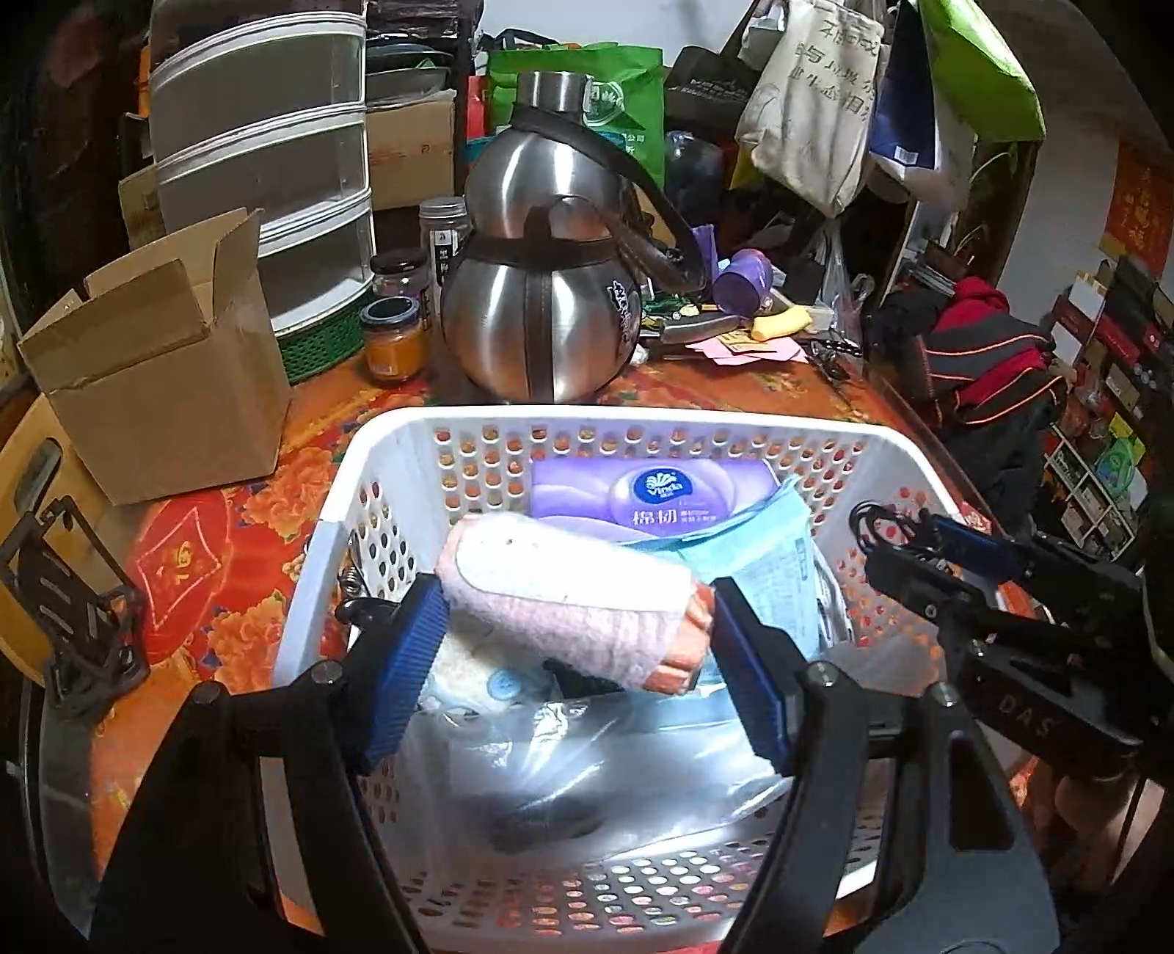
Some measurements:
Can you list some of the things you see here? I can see a metal flask, an open cardboard box, a white basket, a drawer unit, small jars, hanging bags and a gripper.
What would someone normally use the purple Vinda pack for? It normally supplies tissues for wiping hands, faces or small spills.
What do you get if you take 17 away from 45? 28
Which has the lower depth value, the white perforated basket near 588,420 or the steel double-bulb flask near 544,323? the white perforated basket
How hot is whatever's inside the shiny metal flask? The photo can't show the temperature of anything inside the flask.
